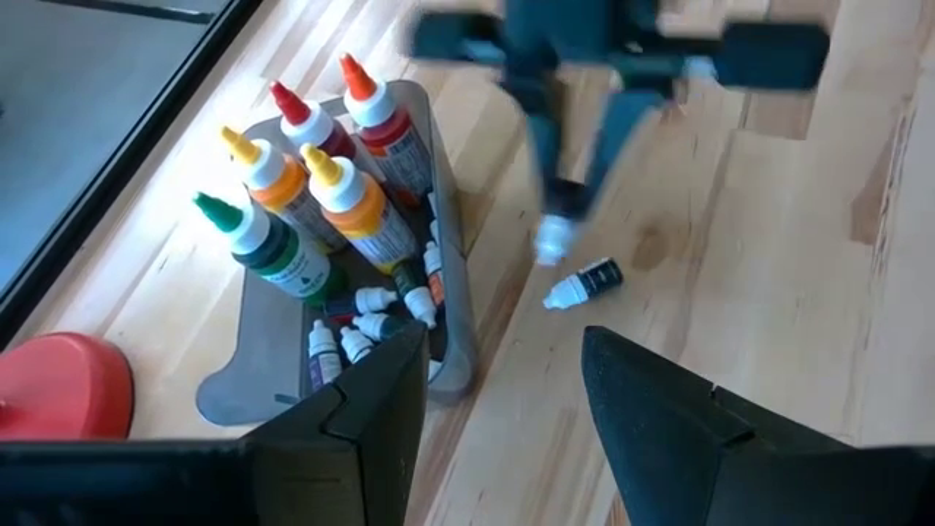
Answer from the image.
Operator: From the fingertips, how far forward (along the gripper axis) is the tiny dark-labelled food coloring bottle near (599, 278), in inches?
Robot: About 6.6 inches.
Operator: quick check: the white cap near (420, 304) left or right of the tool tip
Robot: Left.
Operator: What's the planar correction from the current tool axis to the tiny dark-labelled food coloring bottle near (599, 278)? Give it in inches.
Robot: 2.6 inches to the right; 1.9 inches down.
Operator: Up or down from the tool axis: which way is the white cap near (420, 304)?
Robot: Down.
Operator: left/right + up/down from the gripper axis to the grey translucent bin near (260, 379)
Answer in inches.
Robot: 5.3 inches to the left; 4.0 inches down.
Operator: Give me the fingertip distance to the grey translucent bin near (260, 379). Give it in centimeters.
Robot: About 21.8 centimeters.
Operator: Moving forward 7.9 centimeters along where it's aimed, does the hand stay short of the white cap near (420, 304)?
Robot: Yes.
